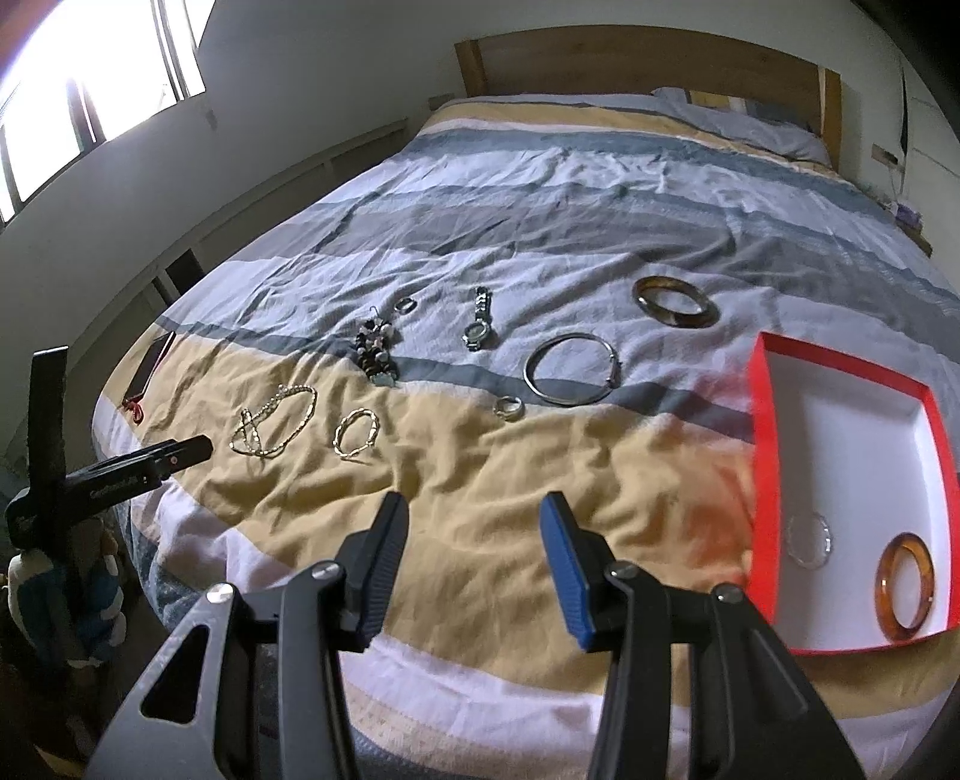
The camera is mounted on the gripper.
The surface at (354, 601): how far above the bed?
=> approx. 114 mm
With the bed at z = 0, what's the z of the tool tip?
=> approx. 69 mm
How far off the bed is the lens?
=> approx. 189 mm
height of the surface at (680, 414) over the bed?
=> approx. 0 mm
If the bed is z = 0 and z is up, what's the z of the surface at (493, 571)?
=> approx. 15 mm
